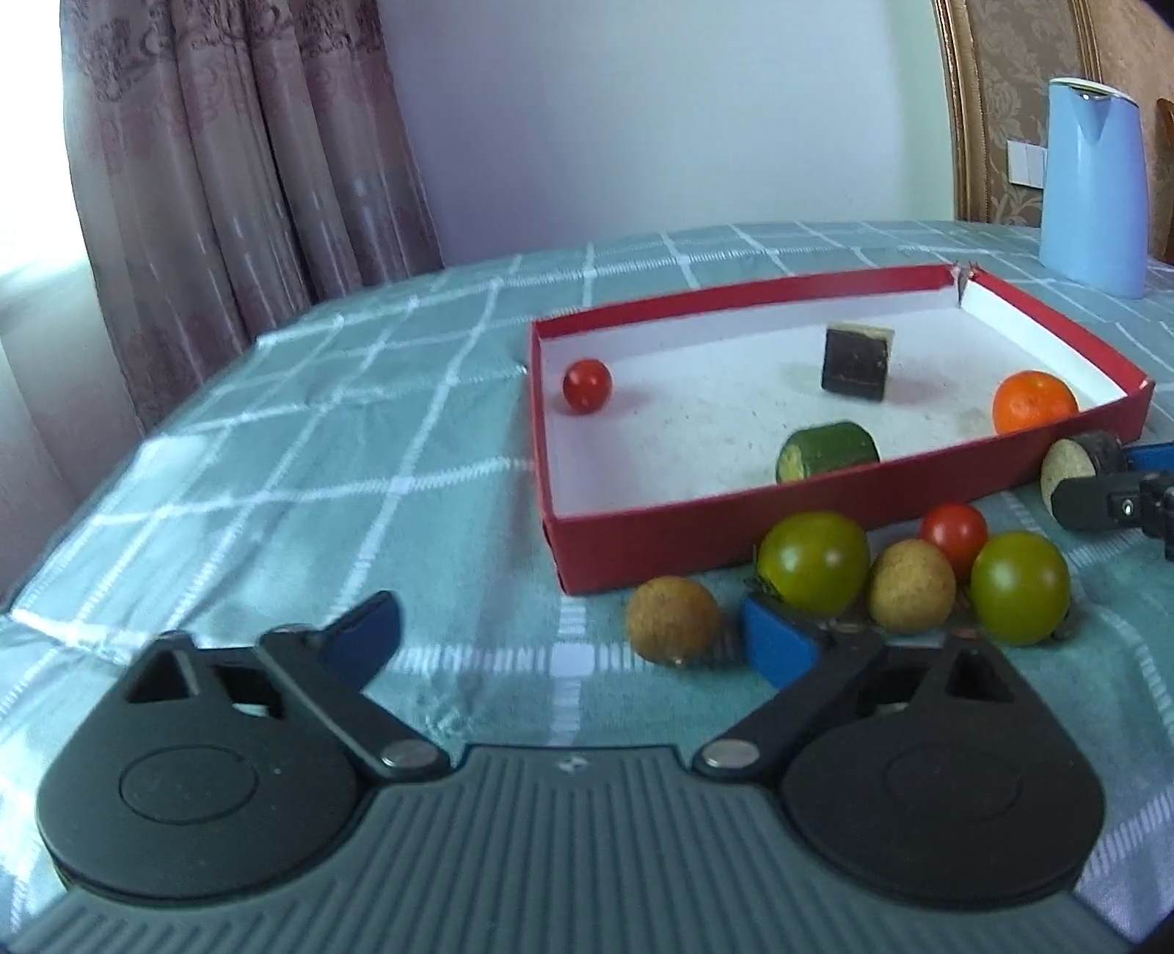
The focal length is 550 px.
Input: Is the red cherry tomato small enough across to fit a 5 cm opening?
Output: Yes
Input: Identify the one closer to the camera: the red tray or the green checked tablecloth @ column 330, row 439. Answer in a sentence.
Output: The red tray is nearer.
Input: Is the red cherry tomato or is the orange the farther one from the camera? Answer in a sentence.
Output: The red cherry tomato is further.
